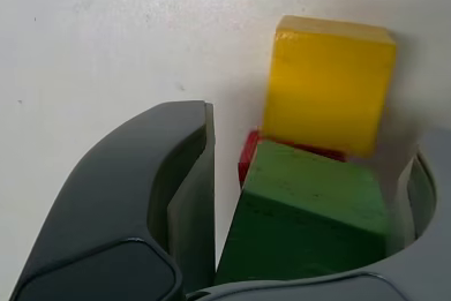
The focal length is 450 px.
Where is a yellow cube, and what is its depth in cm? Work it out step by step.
Pixel: (331, 65)
Edges: (318, 147), (339, 22)
Span in the image = √((339 − 318)² + (147 − 22)²) = 127 px
Physical span ≈ 4.4 cm
Depth = focal length × physical span / span in the image = 450 × 4.4 / 127 = 15.6 cm
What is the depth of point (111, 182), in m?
0.090
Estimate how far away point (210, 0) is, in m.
0.182
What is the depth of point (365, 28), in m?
0.162
